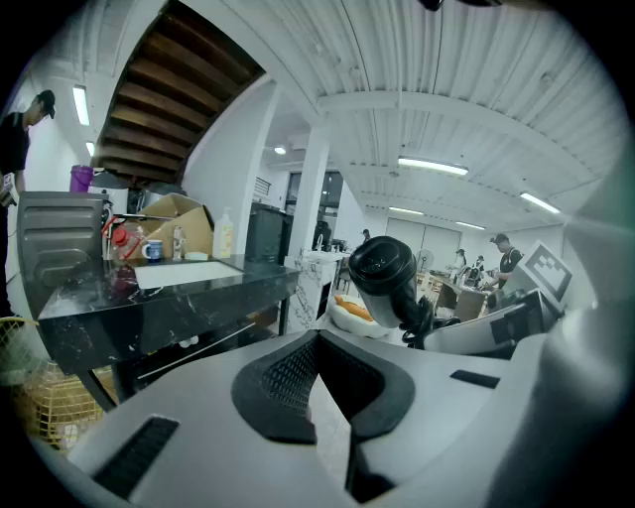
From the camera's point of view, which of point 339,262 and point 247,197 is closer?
point 247,197

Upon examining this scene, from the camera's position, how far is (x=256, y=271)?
2.330 feet

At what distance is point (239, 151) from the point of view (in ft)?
3.985

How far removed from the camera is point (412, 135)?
1688 mm

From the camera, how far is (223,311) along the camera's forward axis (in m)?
0.453

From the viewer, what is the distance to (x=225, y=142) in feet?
4.332

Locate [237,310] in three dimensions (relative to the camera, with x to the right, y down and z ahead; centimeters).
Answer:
(-30.0, 20.7, 51.1)

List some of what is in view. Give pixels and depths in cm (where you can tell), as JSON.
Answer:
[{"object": "hair dryer", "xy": [384, 274], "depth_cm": 13.6}, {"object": "sink counter", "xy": [170, 292]}]

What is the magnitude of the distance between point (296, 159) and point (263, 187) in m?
1.982

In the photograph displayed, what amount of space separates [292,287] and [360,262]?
2.410 feet

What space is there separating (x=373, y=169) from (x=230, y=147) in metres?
2.984

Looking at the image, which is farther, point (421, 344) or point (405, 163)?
point (405, 163)

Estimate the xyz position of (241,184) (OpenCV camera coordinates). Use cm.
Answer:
(-68.3, -65.2, 120.2)

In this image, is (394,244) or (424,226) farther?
(424,226)

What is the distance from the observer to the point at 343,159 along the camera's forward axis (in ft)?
9.199

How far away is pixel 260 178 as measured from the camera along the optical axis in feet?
20.085

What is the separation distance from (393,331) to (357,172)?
3436 mm

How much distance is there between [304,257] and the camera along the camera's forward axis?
1851 millimetres
